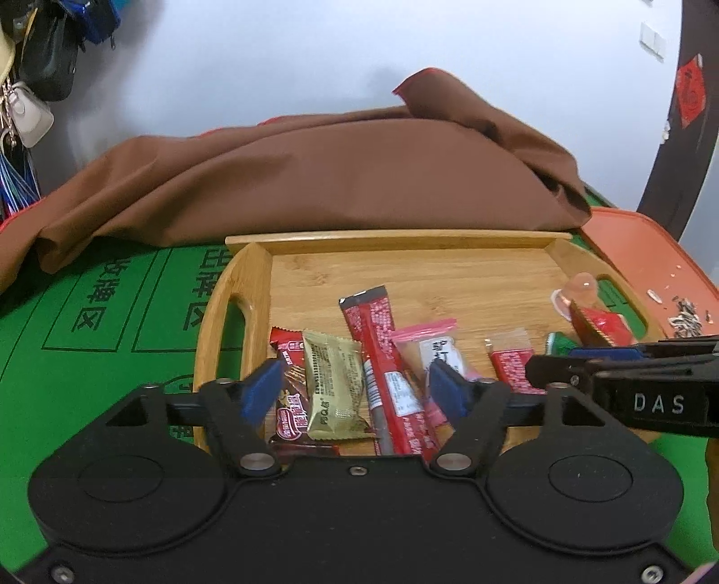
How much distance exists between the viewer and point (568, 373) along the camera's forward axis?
126mm

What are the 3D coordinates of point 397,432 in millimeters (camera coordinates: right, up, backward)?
(21, -79, -164)

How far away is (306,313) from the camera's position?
0.808ft

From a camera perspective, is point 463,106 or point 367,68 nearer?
point 463,106

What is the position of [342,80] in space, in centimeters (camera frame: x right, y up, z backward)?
(-3.7, 48.5, -70.0)

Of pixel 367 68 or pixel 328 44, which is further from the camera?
pixel 367 68

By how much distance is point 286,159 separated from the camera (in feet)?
1.035

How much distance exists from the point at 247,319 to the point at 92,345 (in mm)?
146

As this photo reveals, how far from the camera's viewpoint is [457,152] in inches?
16.23

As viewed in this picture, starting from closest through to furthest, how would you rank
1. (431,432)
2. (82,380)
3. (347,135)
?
(431,432), (82,380), (347,135)

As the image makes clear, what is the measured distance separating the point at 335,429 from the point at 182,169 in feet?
0.927

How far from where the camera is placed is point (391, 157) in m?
0.370

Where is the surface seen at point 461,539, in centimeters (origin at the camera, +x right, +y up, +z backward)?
(1.6, -4.0, -3.9)

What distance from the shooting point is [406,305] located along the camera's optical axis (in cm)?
25.9

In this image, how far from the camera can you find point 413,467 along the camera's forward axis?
6.0 centimetres

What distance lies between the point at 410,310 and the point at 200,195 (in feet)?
0.746

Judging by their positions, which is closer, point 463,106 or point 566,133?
point 463,106

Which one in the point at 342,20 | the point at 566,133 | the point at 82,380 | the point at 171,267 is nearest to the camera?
the point at 82,380

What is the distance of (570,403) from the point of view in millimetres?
81

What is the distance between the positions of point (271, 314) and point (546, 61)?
0.989 metres

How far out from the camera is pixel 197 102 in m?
0.669

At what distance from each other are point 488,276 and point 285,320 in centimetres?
18.4

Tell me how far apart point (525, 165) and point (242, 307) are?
0.437m
